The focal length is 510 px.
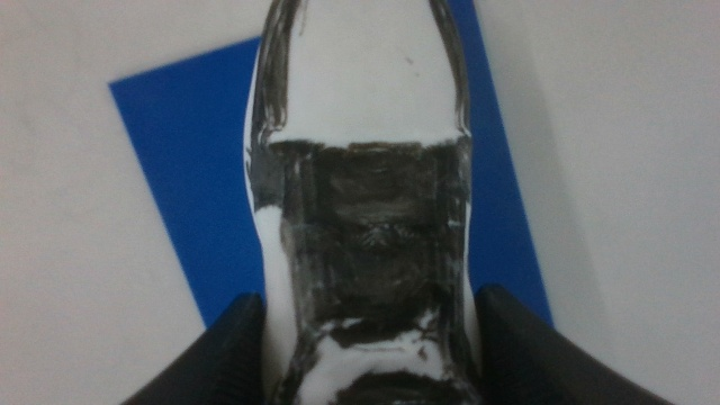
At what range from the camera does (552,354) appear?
0.283ft

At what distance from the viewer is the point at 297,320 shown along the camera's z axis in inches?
3.64

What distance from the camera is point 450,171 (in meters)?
0.101

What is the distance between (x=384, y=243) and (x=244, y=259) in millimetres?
62

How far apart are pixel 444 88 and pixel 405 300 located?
43 mm

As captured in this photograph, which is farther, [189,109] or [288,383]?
[189,109]

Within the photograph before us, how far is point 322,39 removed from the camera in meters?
0.100

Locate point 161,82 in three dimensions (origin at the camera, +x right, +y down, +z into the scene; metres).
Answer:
(-0.053, -0.032, 0.133)

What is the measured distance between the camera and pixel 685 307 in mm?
159

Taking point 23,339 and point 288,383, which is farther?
point 23,339

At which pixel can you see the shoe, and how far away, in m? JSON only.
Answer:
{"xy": [366, 169], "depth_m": 0.097}

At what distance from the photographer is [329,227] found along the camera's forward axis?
0.094m

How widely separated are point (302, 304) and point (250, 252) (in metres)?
0.055

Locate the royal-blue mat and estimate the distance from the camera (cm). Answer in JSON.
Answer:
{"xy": [186, 169], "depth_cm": 13.7}

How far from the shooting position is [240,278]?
0.144 meters

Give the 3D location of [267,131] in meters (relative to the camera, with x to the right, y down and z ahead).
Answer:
(-0.019, -0.015, 0.101)

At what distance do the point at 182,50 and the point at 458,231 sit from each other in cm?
8.7

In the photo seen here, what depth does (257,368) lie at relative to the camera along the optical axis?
0.103 meters
